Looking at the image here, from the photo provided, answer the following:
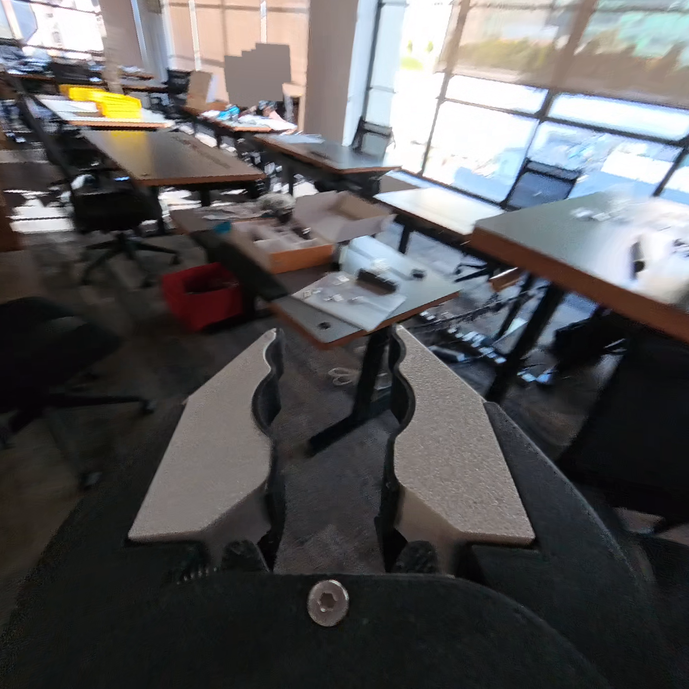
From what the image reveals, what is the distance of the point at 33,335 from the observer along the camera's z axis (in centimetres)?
101.4

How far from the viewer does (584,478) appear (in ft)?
3.078

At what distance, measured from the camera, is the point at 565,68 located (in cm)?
335.9

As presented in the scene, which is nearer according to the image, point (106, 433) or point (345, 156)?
point (106, 433)

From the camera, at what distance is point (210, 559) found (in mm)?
62

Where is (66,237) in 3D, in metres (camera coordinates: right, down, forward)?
(-2.259, -0.841, 2.805)

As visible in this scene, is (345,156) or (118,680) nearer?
(118,680)

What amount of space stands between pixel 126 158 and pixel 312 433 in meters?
1.974

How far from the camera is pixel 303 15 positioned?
199.98 inches

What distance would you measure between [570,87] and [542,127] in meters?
0.343

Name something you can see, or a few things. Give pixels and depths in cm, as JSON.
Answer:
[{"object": "open cardboard box", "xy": [306, 234], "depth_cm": 150.0}, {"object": "red bin", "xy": [202, 297], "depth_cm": 197.5}, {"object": "small dark desk", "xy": [327, 328], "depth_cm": 109.7}]

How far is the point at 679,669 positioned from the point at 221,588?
3.814ft

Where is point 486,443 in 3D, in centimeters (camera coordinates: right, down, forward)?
(3.3, 2.4, 8.0)

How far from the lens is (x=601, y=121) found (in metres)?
3.285

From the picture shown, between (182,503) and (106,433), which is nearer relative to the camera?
(182,503)

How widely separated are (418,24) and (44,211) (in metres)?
4.427

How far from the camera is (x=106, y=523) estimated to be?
62 millimetres

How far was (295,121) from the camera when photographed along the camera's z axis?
4.547 m
